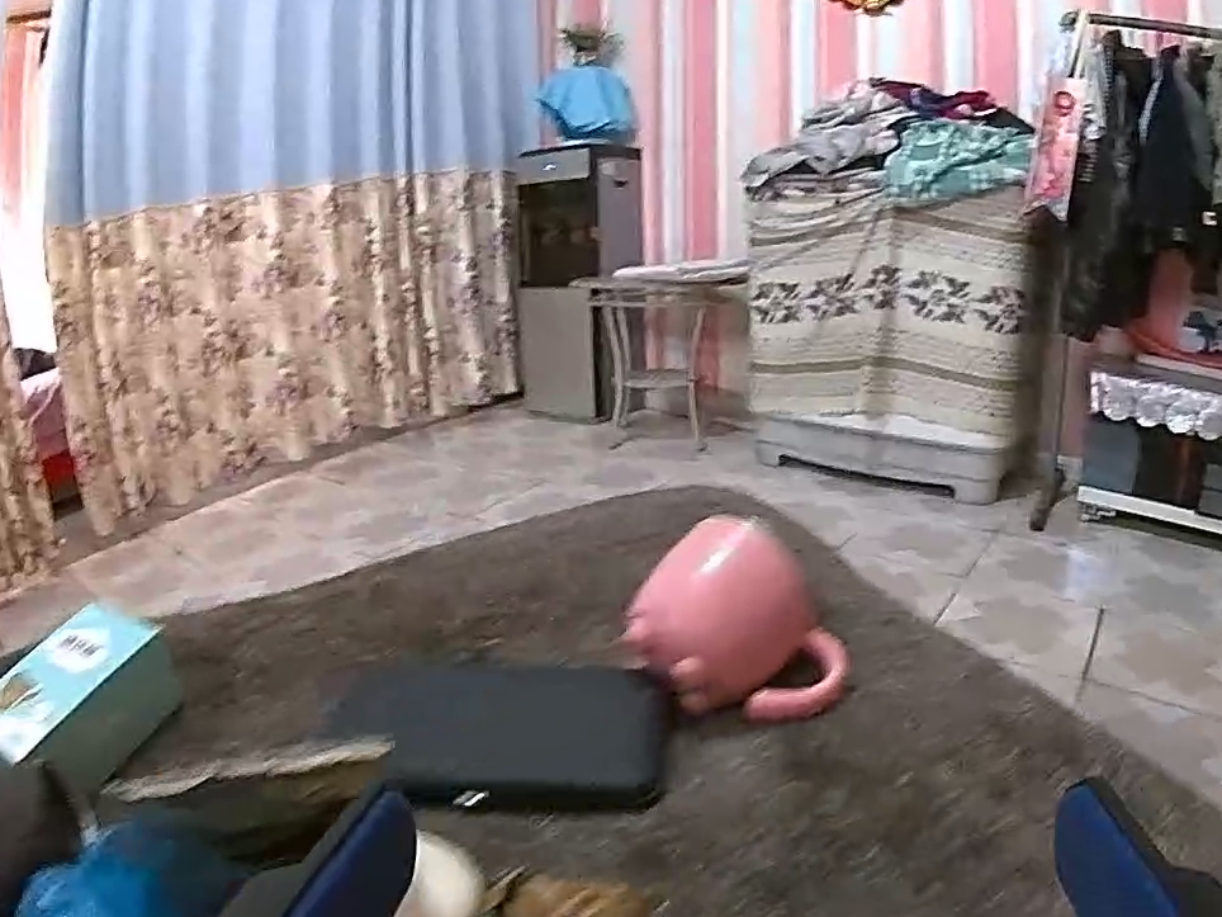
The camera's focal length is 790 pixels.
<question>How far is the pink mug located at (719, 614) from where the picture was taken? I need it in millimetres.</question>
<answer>Depth: 343 mm.</answer>
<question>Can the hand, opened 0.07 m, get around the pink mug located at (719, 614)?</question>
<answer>No.</answer>
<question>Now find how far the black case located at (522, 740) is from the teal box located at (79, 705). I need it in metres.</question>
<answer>It's about 0.218 m.</answer>
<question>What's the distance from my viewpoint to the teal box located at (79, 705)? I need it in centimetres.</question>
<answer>Roughly 26.3 cm.</answer>
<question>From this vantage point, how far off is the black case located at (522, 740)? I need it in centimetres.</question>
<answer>Estimated at 31.9 cm.</answer>
